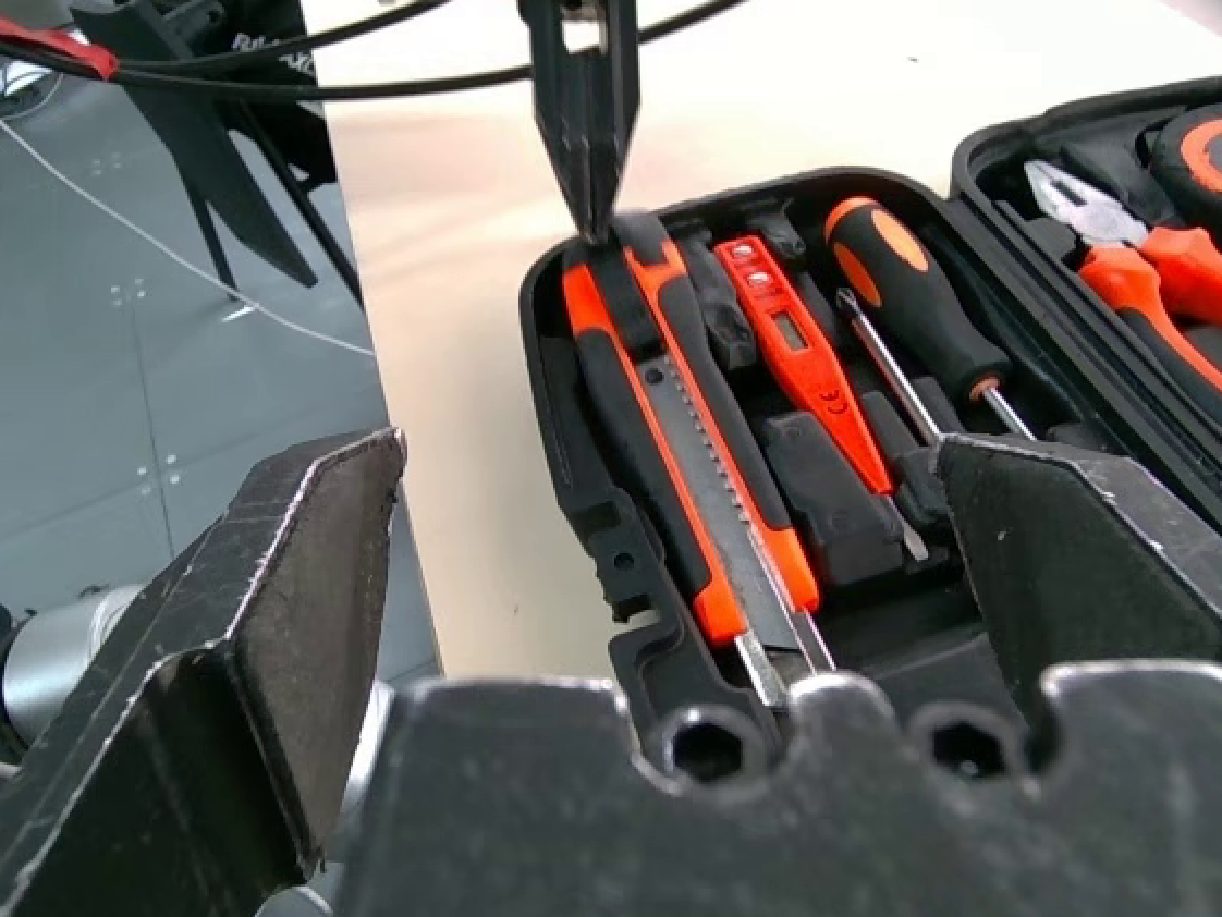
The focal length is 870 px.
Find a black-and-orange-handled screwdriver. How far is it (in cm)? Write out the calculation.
Pixel: (920, 303)
Endpoints: (907, 347), (957, 302)
Size in pixels = sqrt((957 - 907)^2 + (347 - 302)^2) = 67 px
Actual size: about 1.9 cm
Depth = focal length * actual size / size in pixels = 870 * 1.9 / 67 = 24.7 cm
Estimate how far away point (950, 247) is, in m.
0.269
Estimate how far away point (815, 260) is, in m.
0.285
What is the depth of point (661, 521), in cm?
21.6
